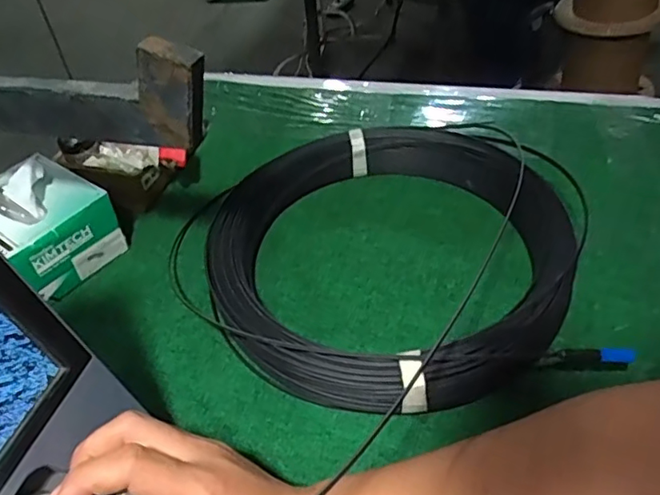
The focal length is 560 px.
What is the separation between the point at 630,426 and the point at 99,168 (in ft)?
1.69

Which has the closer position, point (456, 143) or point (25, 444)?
point (25, 444)

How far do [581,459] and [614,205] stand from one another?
0.32 meters

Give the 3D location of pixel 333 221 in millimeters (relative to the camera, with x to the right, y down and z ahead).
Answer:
(3, -26, 568)

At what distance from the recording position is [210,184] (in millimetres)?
621

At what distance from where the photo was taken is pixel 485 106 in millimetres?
688

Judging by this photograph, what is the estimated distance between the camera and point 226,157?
2.143ft

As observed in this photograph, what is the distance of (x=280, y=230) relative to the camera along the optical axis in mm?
566

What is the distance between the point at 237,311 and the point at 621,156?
1.442 feet

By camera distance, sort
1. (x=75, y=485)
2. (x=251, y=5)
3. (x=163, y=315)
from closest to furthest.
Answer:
1. (x=75, y=485)
2. (x=163, y=315)
3. (x=251, y=5)

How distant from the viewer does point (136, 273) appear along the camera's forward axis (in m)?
0.54

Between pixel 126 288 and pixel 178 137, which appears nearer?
pixel 178 137

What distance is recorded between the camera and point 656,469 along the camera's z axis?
300 mm

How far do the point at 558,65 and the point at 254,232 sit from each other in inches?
68.68

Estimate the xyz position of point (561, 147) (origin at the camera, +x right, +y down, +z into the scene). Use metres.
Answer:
(0.250, -0.108, 0.621)

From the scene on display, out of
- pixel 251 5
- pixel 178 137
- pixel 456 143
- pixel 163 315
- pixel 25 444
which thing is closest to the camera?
pixel 25 444

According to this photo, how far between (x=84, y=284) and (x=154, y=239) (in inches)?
3.20

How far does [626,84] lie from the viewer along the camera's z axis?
6.704ft

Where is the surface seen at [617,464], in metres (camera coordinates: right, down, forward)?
(0.153, 0.115, 0.306)

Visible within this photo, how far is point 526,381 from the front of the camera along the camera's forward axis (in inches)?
17.23

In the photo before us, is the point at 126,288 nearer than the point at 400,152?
Yes

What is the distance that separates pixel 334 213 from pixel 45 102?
284 mm

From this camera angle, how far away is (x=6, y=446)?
29.0cm
